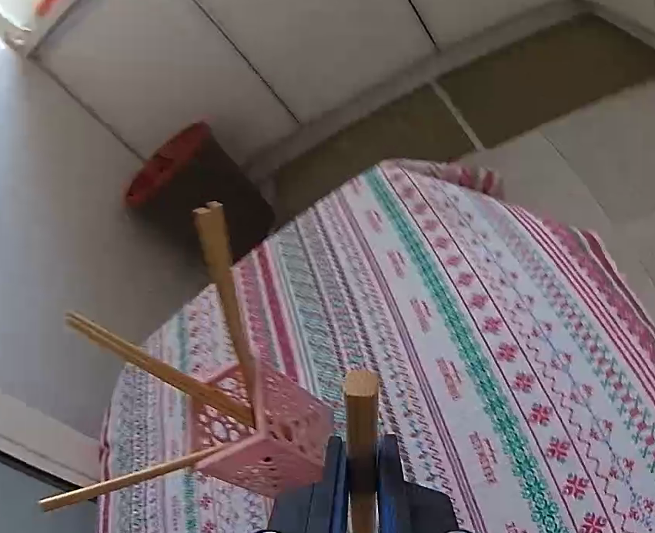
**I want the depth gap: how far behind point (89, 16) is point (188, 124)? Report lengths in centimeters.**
24.9 cm

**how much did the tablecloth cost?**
can't tell from the photo

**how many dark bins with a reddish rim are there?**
just one

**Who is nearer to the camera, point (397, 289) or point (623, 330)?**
point (623, 330)

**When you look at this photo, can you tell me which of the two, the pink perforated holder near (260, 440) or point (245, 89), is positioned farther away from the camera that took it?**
point (245, 89)

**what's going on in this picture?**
a gripper is holding a wooden stick above a table with a patterned cloth, next to a pink holder with more wooden sticks in it.

